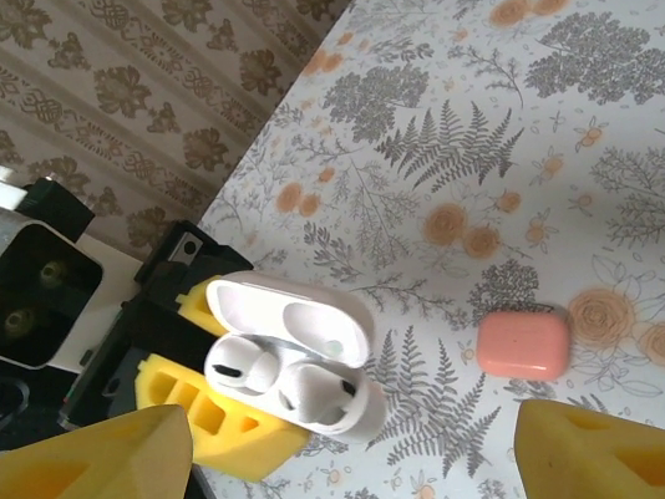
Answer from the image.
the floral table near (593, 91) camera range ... 38.0 centimeters.
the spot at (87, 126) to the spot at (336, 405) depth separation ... 47.7 centimeters.
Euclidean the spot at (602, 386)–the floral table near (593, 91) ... 23.3 centimeters.
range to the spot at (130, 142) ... 66.0 centimeters.
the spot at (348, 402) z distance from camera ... 14.8 centimeters.
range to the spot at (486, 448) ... 32.1 centimeters.
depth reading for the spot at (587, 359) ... 30.4 centimeters.
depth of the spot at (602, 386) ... 29.3 centimeters.
